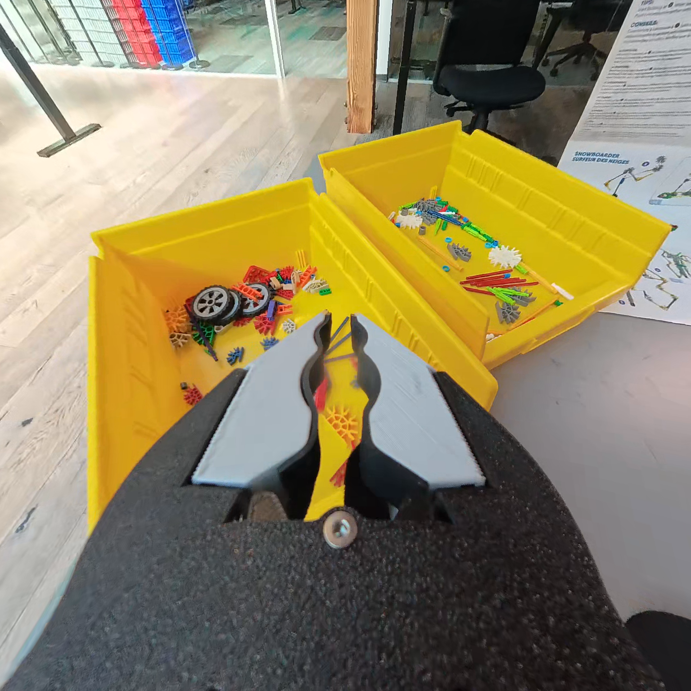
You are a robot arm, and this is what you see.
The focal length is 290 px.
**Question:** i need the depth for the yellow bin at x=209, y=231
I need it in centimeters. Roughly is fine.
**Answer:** approx. 30 centimeters

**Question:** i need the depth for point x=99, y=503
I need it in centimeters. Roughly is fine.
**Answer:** approx. 14 centimeters

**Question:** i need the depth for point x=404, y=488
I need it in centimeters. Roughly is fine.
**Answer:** approx. 7 centimeters

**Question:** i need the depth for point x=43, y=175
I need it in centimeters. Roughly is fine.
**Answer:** approx. 193 centimeters

